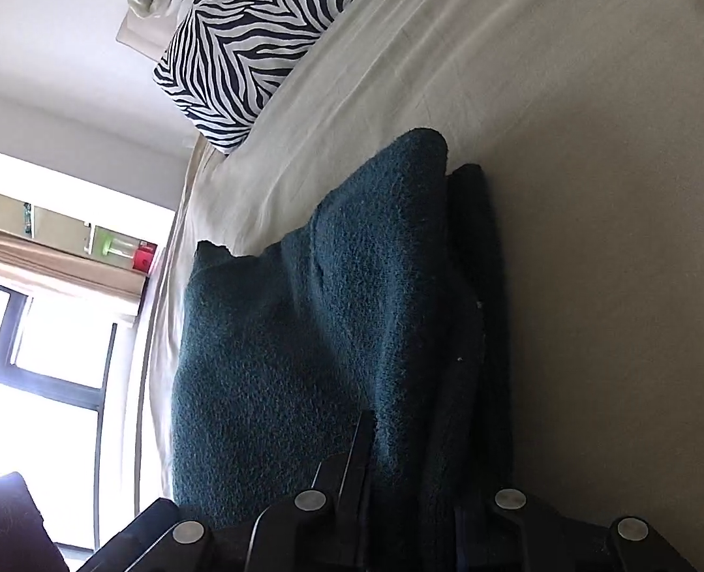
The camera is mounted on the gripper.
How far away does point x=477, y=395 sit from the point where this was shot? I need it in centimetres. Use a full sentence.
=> From the lens, point x=477, y=395 is about 10.5 centimetres away.
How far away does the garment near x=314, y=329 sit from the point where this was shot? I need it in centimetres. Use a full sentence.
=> From the lens, the garment near x=314, y=329 is about 16.7 centimetres away.
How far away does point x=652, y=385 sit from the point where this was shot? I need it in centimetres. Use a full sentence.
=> From the lens, point x=652, y=385 is about 7.4 centimetres away.
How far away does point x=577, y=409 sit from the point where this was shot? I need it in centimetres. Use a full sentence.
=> From the lens, point x=577, y=409 is about 8.9 centimetres away.
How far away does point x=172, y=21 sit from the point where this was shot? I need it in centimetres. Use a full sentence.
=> From the lens, point x=172, y=21 is about 127.6 centimetres away.
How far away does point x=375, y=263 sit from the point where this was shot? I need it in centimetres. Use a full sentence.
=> From the lens, point x=375, y=263 is about 13.2 centimetres away.
